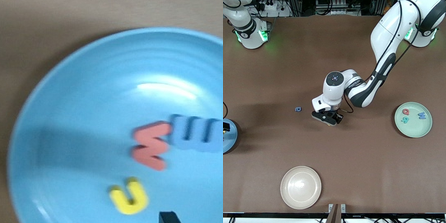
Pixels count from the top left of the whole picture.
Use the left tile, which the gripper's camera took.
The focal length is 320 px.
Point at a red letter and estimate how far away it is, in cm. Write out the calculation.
Position in the image: (151, 144)
Endpoints: (147, 166), (153, 123)
Size in the image = √((153 − 147)² + (166 − 123)²) = 43 px
True size ≈ 3.2 cm
Distance = focal length × true size ÷ size in the image = 320 × 3.2 ÷ 43 = 23.8 cm
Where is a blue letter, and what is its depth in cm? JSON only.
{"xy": [196, 133], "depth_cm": 22.9}
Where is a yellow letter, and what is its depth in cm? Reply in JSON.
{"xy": [129, 196], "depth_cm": 24.2}
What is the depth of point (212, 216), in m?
0.244
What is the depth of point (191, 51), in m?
0.214
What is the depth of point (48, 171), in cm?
23.3
